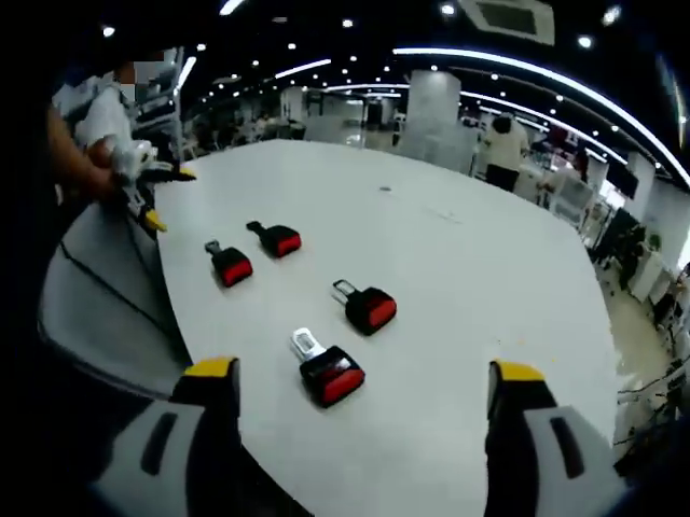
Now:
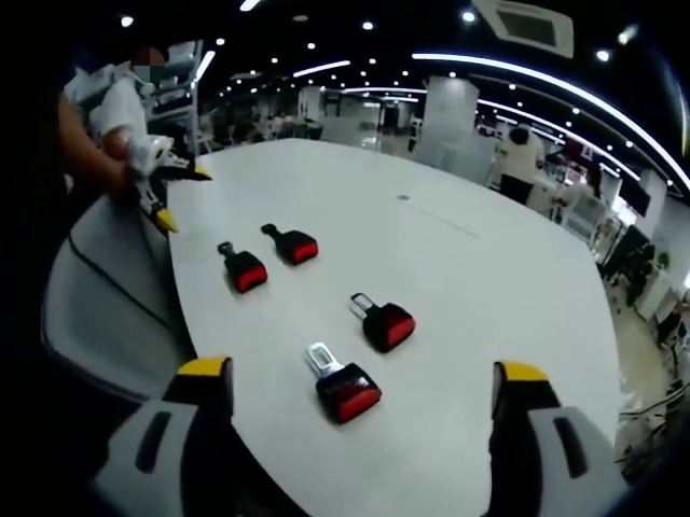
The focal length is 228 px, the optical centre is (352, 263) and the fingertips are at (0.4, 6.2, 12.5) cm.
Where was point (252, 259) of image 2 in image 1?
[238, 254]
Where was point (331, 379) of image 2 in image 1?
[314, 362]
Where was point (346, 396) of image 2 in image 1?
[329, 377]
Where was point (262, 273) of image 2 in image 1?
[247, 267]
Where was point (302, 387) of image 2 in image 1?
[287, 372]
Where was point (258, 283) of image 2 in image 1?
[243, 277]
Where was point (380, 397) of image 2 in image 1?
[363, 378]
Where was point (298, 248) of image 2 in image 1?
[281, 241]
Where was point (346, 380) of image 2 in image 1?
[329, 362]
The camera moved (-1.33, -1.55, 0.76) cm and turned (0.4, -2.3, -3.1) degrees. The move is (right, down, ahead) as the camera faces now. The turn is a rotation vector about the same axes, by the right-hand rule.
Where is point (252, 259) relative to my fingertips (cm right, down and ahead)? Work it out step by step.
Same point in image 1: (238, 254)
Lens distortion: small
Without the rotation = (238, 254) rotated by (-0.4, 2.3, 3.1) degrees = (250, 250)
Shift in y = 250 - 259 = -9 px, too small to triangulate
Depth ≈ 31.8 cm
Right of the camera ≈ -14.9 cm
Down from the camera ≈ -0.7 cm
From the fingertips = (right, down, depth) - fingertips = (-14.9, -0.7, 31.8) - (0.4, 6.2, 12.5) = (-15.3, -6.9, 19.3) cm
Between the fingers? no
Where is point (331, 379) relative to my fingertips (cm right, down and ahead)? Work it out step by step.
Same point in image 1: (314, 362)
Lens distortion: too large to triangulate
Depth ≈ 19.2 cm
Right of the camera ≈ -2.0 cm
Down from the camera ≈ 10.8 cm
From the fingertips = (right, down, depth) - fingertips = (-2.0, 10.8, 19.2) - (0.4, 6.2, 12.5) = (-2.4, 4.6, 6.7) cm
Between the fingers? no
